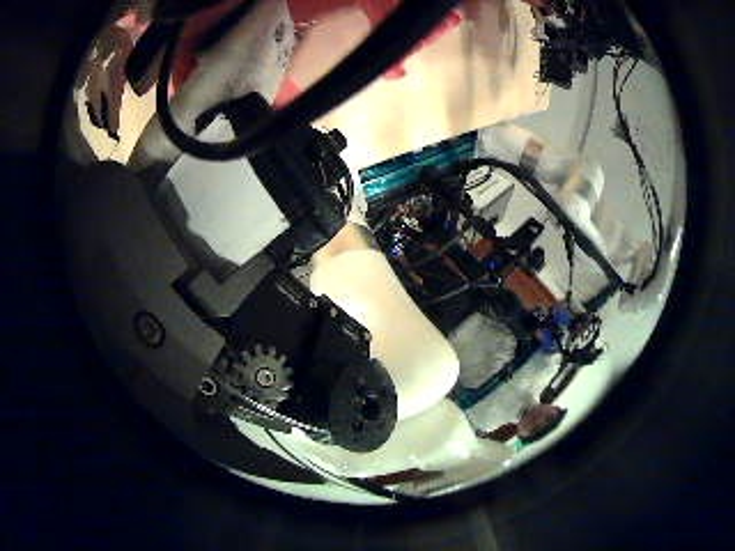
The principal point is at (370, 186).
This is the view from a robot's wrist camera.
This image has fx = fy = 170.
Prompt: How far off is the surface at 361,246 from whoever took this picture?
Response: 18.0 centimeters from the camera.

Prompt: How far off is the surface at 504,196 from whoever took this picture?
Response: 105.0 centimeters from the camera.

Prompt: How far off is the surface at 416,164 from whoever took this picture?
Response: 36.4 centimeters from the camera.

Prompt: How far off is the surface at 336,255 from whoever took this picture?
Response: 16.5 centimeters from the camera.

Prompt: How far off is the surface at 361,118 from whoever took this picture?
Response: 22.1 centimeters from the camera.

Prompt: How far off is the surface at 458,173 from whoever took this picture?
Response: 43.8 centimeters from the camera.

